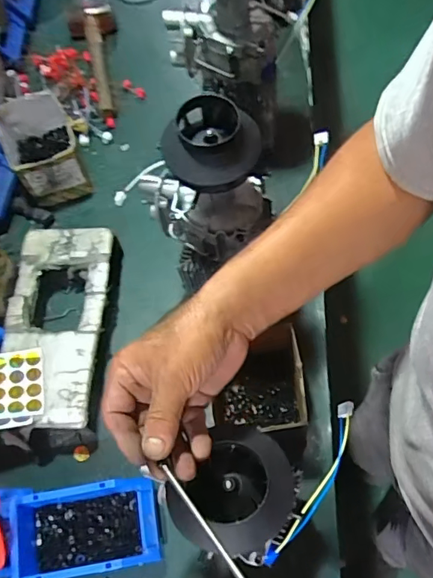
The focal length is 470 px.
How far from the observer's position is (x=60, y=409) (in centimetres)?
69.2

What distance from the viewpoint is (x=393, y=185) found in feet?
1.296

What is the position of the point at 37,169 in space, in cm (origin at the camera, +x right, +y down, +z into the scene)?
(-29.0, -18.0, 89.1)

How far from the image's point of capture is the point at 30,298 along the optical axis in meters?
0.810

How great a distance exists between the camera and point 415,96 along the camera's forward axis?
32.3cm

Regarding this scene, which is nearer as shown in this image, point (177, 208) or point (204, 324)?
point (204, 324)

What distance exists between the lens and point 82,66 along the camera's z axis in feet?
3.705

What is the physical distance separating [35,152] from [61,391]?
0.504 m

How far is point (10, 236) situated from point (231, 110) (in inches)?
22.11

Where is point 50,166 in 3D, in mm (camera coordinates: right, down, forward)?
(-270, -186, 895)

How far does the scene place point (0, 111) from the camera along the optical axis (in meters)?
0.955

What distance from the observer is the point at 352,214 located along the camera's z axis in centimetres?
39.7

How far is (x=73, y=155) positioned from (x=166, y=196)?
12.54 inches

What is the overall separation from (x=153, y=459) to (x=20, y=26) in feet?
3.692

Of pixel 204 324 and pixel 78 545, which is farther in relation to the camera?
pixel 78 545

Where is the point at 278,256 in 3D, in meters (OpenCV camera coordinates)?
(0.051, -0.020, 0.386)

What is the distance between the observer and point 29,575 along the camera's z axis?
0.582m

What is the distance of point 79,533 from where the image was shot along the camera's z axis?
0.636 meters

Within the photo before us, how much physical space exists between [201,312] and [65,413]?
41.7 centimetres

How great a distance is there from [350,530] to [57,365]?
914mm
